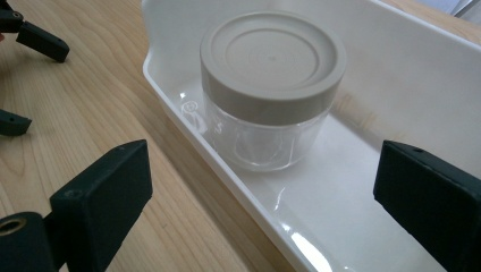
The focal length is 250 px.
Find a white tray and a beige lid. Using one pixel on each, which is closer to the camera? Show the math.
White tray: pixel (407, 101), depth ~ 17.4 cm
Beige lid: pixel (272, 57), depth ~ 13.9 cm
Comparison: 13.9 < 17.4
Closer to the camera: beige lid
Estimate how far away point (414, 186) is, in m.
0.076
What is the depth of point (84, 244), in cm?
6.0
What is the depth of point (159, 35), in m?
0.184
